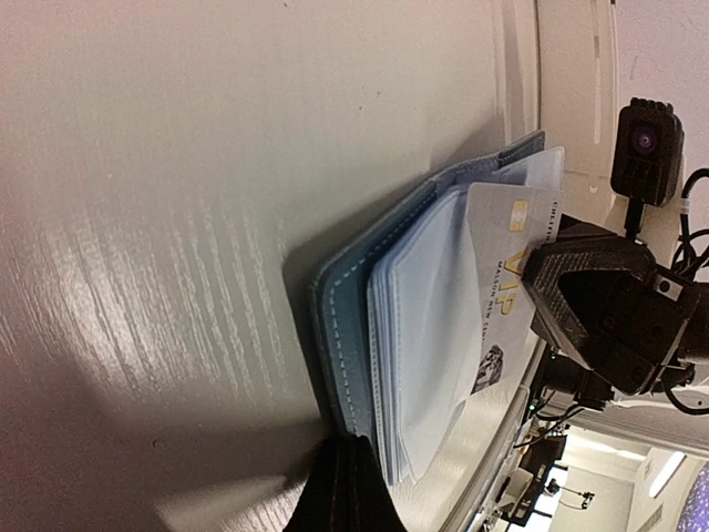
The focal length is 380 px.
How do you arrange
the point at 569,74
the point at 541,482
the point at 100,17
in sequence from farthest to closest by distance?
the point at 541,482, the point at 569,74, the point at 100,17

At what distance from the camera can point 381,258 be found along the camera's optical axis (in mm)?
82

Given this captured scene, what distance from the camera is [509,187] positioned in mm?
116

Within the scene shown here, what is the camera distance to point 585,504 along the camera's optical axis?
3578mm

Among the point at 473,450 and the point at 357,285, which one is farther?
the point at 473,450

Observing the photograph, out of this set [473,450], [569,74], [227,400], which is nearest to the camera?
[227,400]

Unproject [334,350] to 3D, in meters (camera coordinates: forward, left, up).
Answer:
(0.078, 0.002, -0.019)

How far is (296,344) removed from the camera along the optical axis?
0.076m

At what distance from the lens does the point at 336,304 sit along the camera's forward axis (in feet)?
0.246

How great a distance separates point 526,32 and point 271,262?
235mm

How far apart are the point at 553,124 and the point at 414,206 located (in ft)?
0.737

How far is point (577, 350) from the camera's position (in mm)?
147

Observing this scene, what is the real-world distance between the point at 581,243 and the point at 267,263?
0.130 m

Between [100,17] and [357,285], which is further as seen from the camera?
[357,285]

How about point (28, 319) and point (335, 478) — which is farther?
point (335, 478)

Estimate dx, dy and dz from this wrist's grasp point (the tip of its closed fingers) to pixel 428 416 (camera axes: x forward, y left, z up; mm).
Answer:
(27, -29, -1)

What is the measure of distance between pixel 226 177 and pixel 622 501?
611.8 centimetres

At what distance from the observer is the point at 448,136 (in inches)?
4.58

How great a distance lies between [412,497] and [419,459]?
0.069 m

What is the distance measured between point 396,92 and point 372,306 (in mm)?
53

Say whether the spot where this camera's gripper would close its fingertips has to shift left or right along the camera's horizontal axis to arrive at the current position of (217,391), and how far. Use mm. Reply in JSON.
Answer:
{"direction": "left", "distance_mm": 22}

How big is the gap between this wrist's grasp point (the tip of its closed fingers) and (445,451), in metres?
0.142

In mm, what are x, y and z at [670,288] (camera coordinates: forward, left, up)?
(139, -162, -14)

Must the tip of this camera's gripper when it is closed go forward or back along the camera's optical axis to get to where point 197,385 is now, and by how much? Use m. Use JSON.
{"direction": "back", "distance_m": 0.036}

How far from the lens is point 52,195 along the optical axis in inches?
1.38

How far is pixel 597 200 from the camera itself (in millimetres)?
240

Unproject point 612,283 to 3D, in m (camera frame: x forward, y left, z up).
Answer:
(0.149, -0.128, -0.011)
